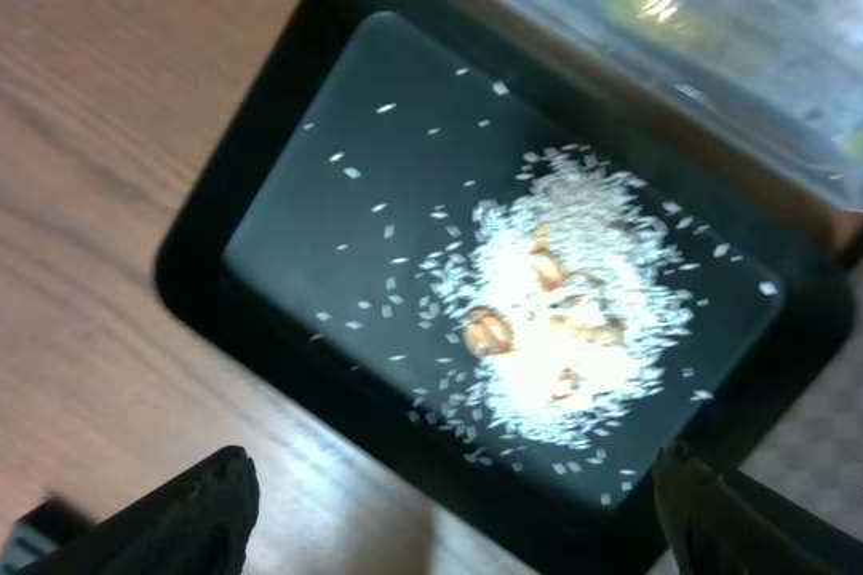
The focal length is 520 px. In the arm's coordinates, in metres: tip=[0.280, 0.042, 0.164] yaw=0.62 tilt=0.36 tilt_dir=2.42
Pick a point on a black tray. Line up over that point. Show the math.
Black tray: at (250, 293)
Going straight down, the gripper lands at: (477, 320)
Error right in the picture ≈ -0.124 m
Error up in the picture ≈ 0.011 m
Picture right, in the arm's axes = (cos(yaw), sin(yaw)) = (cos(0.62), sin(0.62)) = (0.814, 0.581)
Picture up, in the arm's axes = (-sin(yaw), cos(yaw)) = (-0.581, 0.814)
Move = error right · picture right + error up · picture up = -0.124 · (0.814, 0.581) + 0.011 · (-0.581, 0.814) = (-0.107, -0.063) m
Goal = tip + move = (0.280, 0.042) + (-0.107, -0.063) = (0.173, -0.021) m
Distance to move = √((-0.107)² + (-0.063)²) = 0.124 m
Lined up to begin with (within 0.02 m)? 0.124 ≥ 0.02, so no
